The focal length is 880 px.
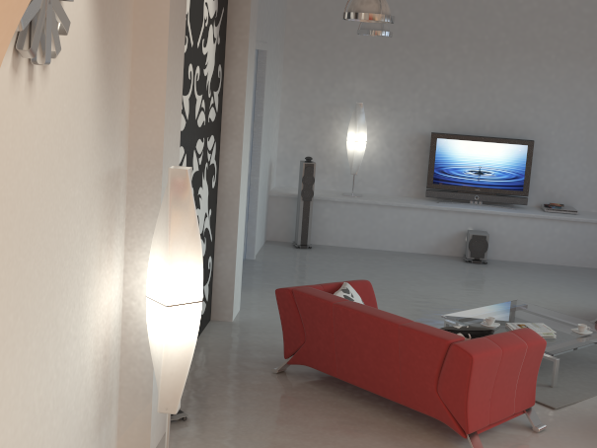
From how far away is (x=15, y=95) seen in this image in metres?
3.40

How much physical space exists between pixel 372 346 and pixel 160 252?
1.88 m

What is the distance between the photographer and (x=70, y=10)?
388 cm

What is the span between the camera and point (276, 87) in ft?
37.2

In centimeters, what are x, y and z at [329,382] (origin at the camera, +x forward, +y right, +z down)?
(667, 23, 120)

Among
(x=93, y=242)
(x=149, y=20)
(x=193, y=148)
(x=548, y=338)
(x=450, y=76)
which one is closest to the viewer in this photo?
(x=93, y=242)

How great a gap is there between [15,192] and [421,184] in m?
8.90

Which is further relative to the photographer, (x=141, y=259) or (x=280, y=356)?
(x=280, y=356)

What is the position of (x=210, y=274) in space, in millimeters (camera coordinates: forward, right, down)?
(7836, -779, 450)

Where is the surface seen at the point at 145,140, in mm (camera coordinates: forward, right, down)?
(4935, -857, -468)

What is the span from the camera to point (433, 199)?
1184cm

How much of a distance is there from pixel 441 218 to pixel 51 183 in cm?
807

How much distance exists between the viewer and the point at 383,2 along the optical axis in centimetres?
614

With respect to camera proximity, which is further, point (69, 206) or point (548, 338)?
point (548, 338)

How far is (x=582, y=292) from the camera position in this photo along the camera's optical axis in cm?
995

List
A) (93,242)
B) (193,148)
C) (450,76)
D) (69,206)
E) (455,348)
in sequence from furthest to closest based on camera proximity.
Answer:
(450,76), (193,148), (455,348), (93,242), (69,206)

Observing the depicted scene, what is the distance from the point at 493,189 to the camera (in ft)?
38.0

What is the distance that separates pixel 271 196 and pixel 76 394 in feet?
23.7

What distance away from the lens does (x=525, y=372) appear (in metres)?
5.90

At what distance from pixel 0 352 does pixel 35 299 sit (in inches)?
14.0

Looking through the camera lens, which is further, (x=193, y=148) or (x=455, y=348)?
(x=193, y=148)

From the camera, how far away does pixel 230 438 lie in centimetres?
560

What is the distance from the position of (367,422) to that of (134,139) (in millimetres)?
2511
